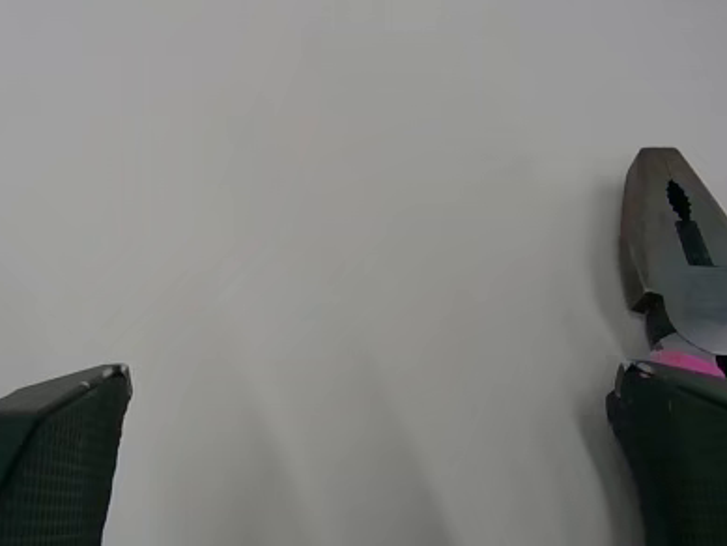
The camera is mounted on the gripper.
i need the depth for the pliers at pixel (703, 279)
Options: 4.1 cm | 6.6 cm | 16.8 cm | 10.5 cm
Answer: 16.8 cm
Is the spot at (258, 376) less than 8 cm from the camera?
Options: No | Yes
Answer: No
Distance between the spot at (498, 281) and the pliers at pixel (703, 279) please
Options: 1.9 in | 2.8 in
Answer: 1.9 in
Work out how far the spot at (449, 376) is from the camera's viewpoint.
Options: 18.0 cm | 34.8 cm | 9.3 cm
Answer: 18.0 cm
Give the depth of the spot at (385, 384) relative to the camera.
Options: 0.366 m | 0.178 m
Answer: 0.178 m
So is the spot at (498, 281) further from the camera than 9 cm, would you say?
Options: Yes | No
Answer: Yes
